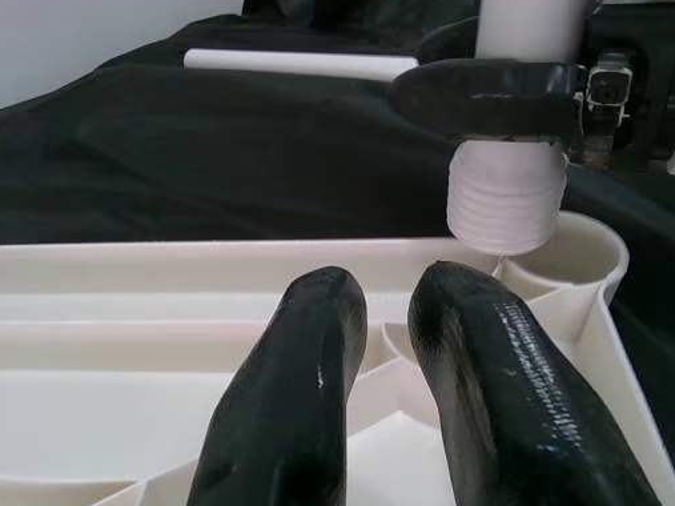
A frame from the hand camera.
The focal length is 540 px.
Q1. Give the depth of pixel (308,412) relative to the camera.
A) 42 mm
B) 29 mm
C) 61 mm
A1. C)

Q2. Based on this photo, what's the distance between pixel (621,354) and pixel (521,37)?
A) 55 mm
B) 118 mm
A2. B)

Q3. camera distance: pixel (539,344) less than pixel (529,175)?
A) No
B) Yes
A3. B)

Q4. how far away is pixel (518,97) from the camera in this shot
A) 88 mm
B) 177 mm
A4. B)

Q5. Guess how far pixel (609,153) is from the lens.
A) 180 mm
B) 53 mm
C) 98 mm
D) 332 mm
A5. A)

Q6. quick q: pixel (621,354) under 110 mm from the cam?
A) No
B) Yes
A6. A)

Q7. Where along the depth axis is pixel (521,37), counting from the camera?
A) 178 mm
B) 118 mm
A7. A)

